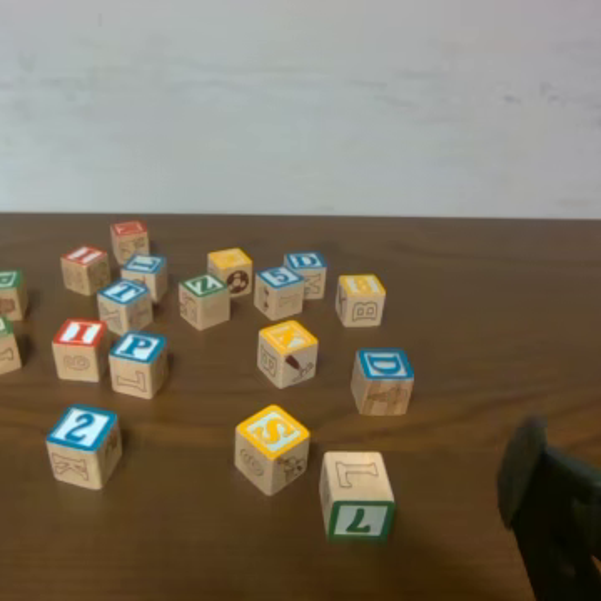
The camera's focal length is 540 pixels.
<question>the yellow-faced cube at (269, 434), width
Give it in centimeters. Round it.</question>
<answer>Approx. 4 cm.</answer>
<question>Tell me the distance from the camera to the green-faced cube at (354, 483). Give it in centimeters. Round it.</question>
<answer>Approx. 26 cm.</answer>
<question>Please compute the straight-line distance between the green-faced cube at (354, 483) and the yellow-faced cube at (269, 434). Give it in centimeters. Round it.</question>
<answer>Approx. 5 cm.</answer>
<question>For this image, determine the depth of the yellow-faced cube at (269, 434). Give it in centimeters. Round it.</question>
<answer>Approx. 28 cm.</answer>
